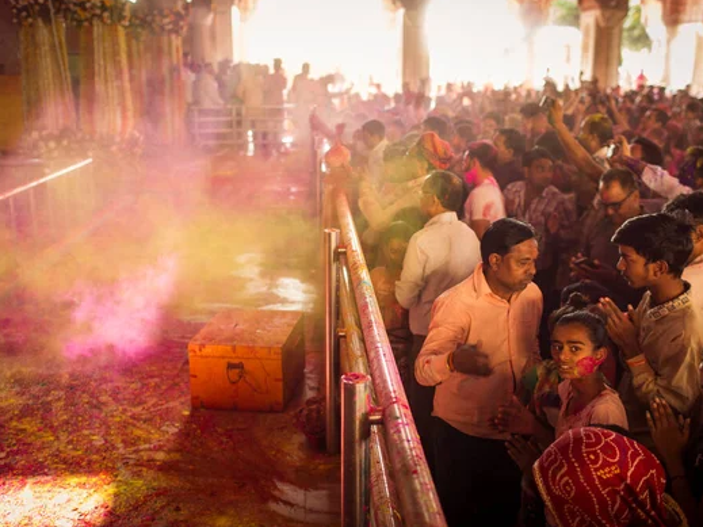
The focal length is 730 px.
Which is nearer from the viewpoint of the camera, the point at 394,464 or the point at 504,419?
the point at 394,464

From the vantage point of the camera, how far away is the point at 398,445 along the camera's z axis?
1.72 metres

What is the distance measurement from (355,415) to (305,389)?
3627 mm

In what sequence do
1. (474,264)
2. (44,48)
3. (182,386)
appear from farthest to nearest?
(44,48) > (182,386) > (474,264)

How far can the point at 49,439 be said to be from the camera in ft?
15.7

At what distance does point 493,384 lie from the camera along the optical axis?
3316 millimetres

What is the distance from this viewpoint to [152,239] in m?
10.7

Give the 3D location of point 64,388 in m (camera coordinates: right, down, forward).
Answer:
(-2.20, 0.95, 5.58)

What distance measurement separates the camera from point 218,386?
5.14 metres

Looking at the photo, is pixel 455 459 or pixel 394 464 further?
pixel 455 459

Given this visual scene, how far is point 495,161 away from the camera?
21.4ft

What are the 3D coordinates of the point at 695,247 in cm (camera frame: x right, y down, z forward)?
(168, -8, 354)

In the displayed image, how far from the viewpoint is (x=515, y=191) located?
6083mm

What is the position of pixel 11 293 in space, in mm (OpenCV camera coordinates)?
(-3542, 311, 7592)

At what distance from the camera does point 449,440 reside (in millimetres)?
3441

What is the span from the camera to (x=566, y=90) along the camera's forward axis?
1469cm

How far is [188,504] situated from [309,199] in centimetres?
916

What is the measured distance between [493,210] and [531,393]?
7.44 ft

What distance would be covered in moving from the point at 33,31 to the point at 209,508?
8.82 meters

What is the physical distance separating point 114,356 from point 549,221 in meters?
3.75

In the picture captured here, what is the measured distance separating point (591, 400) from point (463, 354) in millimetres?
552

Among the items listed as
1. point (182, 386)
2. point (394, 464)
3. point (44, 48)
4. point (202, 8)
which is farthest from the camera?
point (202, 8)
